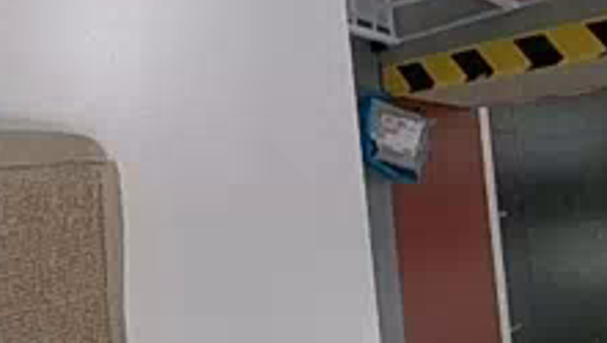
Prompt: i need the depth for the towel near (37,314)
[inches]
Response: about 8.7 inches

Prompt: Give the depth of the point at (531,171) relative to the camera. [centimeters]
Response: about 335.6 centimeters

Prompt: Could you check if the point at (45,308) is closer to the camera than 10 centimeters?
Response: no

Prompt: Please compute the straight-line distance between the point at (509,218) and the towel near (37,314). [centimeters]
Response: about 300.3 centimeters

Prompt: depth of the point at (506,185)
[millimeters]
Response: about 3053 millimeters

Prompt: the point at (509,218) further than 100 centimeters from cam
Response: yes

